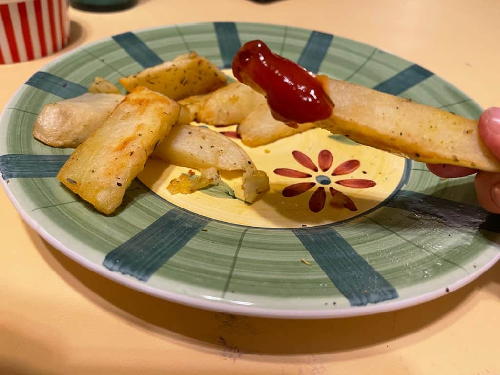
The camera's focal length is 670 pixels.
The span of the ketchup seen at 282,85 from edge to edge is 2.1 cm.
At its longest, the ketchup seen at 282,85 measures roughly 4.6 cm.
Measured across, the potato wedge seen at 119,149 comes to 2.8 cm.
